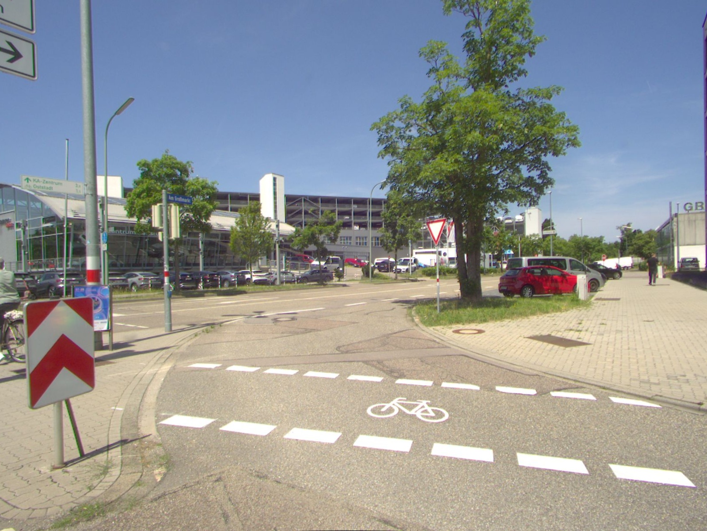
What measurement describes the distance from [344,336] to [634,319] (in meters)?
7.78

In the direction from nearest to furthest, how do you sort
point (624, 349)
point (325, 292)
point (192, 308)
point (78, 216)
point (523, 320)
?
1. point (624, 349)
2. point (523, 320)
3. point (192, 308)
4. point (325, 292)
5. point (78, 216)

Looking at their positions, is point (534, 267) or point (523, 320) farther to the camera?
point (534, 267)

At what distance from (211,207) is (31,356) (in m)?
17.8

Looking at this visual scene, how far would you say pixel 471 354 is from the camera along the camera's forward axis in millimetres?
8251

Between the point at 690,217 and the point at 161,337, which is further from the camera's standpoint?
the point at 690,217

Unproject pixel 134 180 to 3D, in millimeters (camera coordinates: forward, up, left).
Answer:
(25337, 4771, 12804)

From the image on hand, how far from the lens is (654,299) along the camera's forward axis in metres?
17.1

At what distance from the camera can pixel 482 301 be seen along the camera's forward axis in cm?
1526

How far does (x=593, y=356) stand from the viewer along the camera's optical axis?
25.1 ft

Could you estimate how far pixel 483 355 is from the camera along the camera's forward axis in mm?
8155

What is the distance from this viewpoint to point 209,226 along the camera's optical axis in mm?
26893

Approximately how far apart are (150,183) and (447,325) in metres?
18.9

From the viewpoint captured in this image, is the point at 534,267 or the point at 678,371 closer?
the point at 678,371

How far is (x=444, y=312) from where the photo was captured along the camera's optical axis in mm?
13776

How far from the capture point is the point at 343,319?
44.8 ft

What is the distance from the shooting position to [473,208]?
14.2m

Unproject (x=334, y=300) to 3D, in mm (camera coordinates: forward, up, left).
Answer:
(21861, -1700, 968)

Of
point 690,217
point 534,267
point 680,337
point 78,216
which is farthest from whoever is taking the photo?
point 690,217

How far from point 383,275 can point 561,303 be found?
35.0 m

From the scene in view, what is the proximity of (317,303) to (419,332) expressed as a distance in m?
9.49

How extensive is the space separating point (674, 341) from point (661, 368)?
2.44 m

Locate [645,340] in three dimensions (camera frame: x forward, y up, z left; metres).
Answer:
(8.63, -1.43, -5.78)
